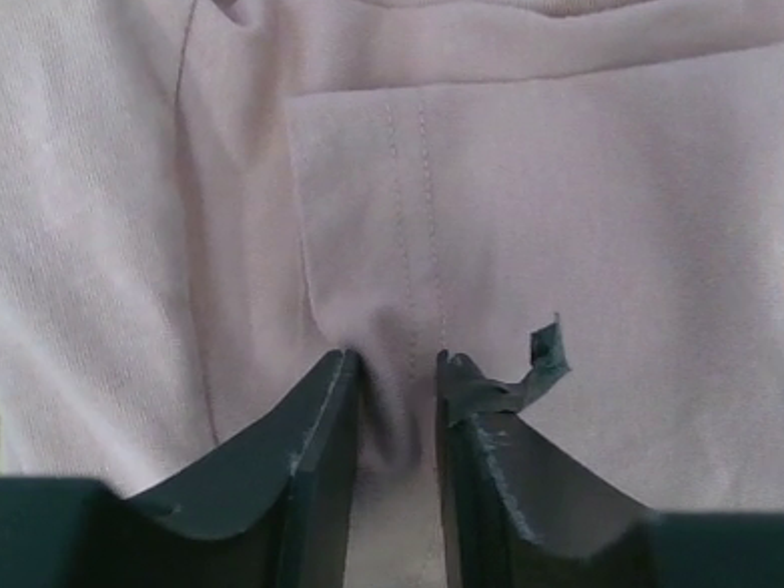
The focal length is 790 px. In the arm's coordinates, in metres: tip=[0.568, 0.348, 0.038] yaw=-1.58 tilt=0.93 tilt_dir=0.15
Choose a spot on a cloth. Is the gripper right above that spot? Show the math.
Cloth: pixel (241, 93)
Where the gripper would land: (394, 376)
Gap right in the image ≈ -0.031 m
Gap up in the image ≈ 0.055 m
Image right, in the arm's axes = (cos(yaw), sin(yaw)) = (cos(-1.58), sin(-1.58)) = (-0.009, -1.000)
Image up, in the arm's axes = (-sin(yaw), cos(yaw)) = (1.000, -0.009)
Move = gap right × image right + gap up × image up = -0.031 × (-0.009, -1.000) + 0.055 × (1.000, -0.009) = (0.055, 0.031) m
New position = tip + move = (0.568, 0.348) + (0.055, 0.031) = (0.623, 0.379) m
Length of the move = √(0.055² + 0.031²) = 0.063 m
Lined up (within 0.02 m)? 0.063 ≥ 0.02, so no
